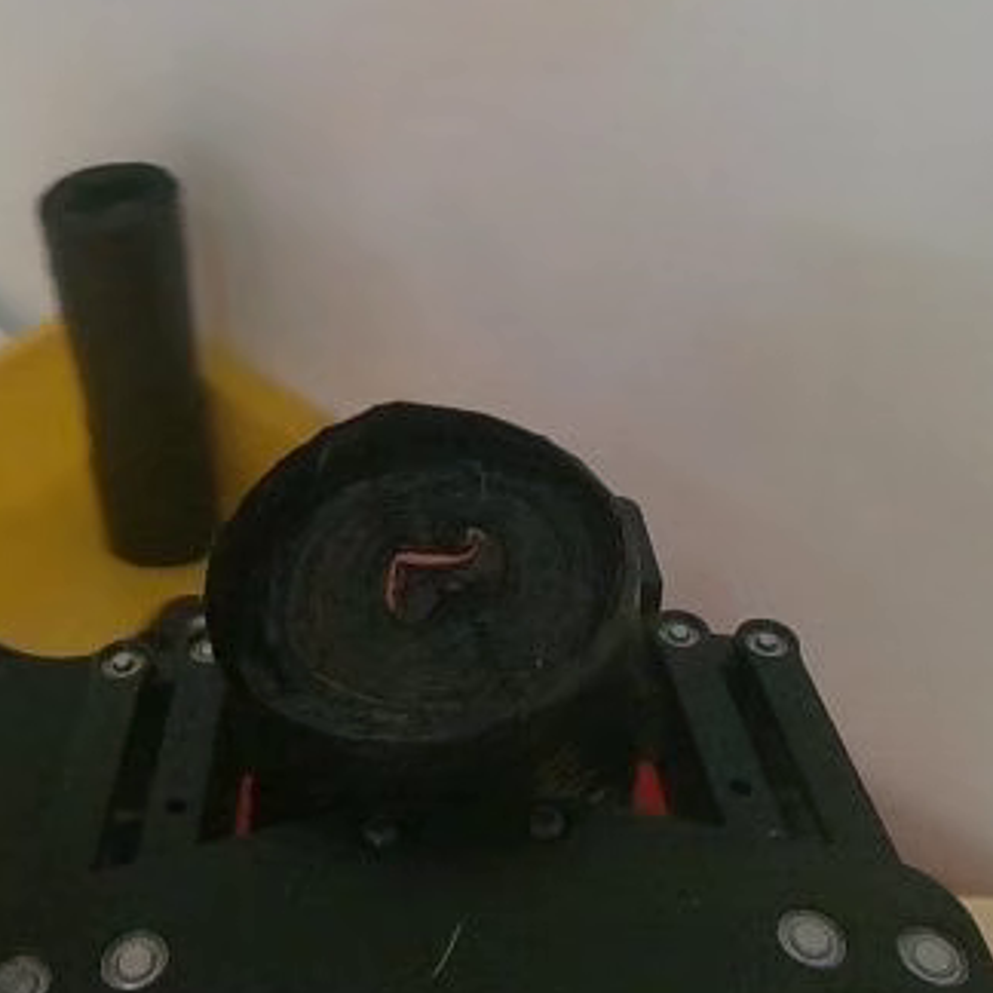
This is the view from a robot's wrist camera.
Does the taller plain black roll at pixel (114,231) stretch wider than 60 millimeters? No.
